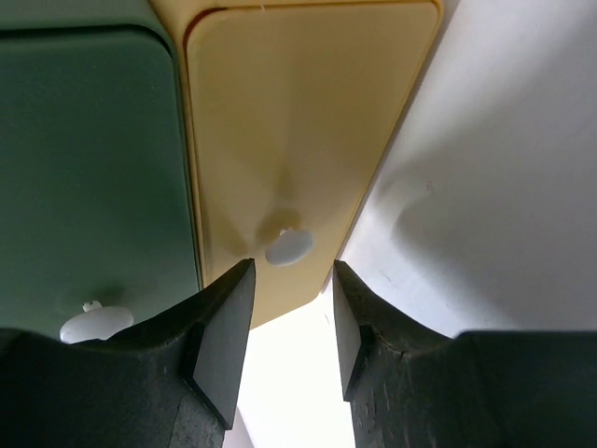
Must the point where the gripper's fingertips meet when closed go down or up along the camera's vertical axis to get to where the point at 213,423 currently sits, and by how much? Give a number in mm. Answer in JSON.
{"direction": "down", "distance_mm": 30}

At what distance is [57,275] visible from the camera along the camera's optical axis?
104 mm

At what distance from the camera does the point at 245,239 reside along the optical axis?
5.42 inches

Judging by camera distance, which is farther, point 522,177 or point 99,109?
point 522,177

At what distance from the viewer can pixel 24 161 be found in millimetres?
75

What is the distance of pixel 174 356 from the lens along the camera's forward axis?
64 mm

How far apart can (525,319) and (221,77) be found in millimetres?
108

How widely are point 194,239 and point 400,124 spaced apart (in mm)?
83

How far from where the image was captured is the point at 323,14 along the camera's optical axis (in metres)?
0.081

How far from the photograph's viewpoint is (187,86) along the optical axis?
3.14 inches

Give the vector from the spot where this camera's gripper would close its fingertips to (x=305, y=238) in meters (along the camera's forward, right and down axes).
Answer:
(0.002, 0.005, -0.012)

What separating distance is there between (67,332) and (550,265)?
141mm

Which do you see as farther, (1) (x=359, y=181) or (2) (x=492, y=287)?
(1) (x=359, y=181)

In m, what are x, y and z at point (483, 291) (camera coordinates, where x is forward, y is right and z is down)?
(0.120, 0.058, 0.023)

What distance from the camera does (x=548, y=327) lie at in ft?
0.337

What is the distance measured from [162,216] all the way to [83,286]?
1.37 inches

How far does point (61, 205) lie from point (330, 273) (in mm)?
150

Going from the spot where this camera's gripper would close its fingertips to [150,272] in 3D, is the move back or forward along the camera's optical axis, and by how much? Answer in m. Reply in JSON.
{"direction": "back", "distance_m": 0.026}

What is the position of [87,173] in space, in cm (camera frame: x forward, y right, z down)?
(8.4, -5.1, -1.1)

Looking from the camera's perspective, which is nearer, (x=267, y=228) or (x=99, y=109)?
(x=99, y=109)

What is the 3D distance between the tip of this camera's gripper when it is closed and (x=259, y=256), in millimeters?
15

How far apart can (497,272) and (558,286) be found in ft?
0.059

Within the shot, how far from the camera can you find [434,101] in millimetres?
116

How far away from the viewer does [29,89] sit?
0.216ft

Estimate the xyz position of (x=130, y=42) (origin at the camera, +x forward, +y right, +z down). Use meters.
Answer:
(0.067, -0.033, -0.033)

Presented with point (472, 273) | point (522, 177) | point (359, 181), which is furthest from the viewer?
point (359, 181)

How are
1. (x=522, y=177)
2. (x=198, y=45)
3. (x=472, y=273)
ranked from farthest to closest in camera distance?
(x=472, y=273)
(x=522, y=177)
(x=198, y=45)
